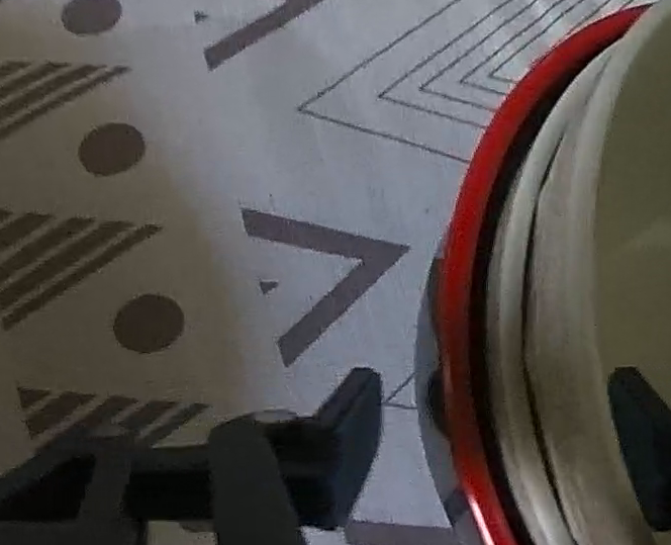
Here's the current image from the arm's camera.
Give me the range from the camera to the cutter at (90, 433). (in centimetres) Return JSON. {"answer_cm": null}
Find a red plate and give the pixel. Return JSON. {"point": [482, 239]}
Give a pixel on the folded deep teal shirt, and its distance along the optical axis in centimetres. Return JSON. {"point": null, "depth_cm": null}
